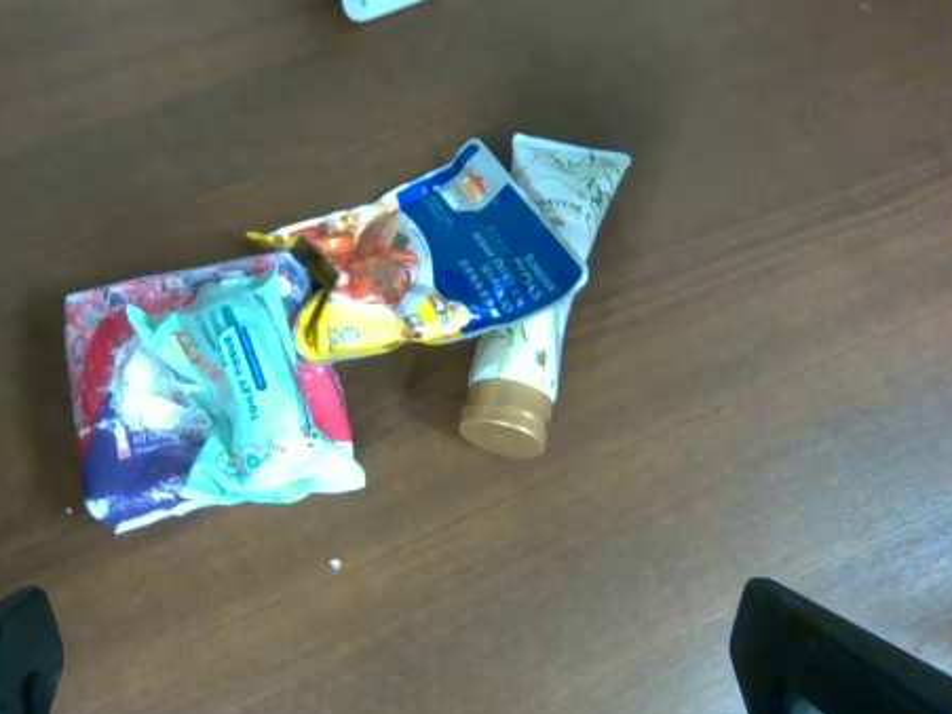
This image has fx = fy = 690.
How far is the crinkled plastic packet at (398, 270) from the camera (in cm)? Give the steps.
Actual span: about 14.7 cm
Edges: (300, 312), (537, 213)
Apparent span = sqrt((537 - 300)^2 + (312 - 213)^2) = 257 px
Depth = focal length * actual span / apparent span = 690 * 14.7 / 257 = 39.5 cm
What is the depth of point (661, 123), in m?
0.475
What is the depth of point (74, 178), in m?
0.441
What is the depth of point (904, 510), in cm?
39.9
